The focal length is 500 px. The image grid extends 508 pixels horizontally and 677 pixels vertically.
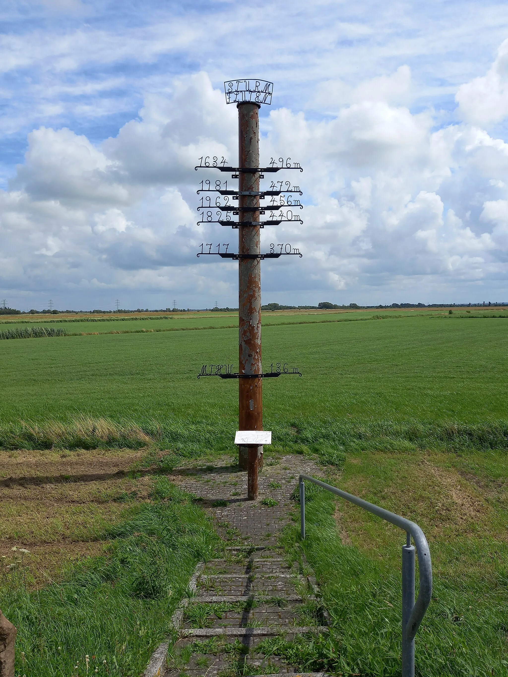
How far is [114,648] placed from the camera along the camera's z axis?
410cm

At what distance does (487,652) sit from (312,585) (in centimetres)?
215

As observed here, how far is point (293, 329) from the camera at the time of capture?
76188mm

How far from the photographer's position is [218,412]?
17.1m

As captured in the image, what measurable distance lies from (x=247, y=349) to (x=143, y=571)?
582 centimetres

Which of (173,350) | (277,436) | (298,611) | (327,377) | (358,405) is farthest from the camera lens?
(173,350)

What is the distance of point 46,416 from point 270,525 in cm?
1172

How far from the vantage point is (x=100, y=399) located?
68.8 feet

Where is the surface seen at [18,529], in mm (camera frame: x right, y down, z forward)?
(-3973, 3230, 8383)

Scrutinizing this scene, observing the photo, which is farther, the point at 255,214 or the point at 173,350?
the point at 173,350

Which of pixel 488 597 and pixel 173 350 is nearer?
pixel 488 597

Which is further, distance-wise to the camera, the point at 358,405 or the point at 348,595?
the point at 358,405

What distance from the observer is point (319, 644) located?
407 centimetres

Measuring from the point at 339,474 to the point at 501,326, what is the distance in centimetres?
7034

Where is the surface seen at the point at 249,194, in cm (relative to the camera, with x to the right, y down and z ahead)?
(-9, -313, 1075)

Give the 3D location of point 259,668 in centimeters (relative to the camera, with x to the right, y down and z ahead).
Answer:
(4, 255, 383)

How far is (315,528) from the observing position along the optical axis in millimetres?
7809

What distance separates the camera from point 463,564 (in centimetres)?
706

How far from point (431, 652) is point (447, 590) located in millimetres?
1907

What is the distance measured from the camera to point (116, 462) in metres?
12.5

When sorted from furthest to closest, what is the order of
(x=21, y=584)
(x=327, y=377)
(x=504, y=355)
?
1. (x=504, y=355)
2. (x=327, y=377)
3. (x=21, y=584)

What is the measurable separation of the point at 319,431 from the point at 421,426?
302 centimetres

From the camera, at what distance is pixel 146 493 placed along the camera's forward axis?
10078 mm
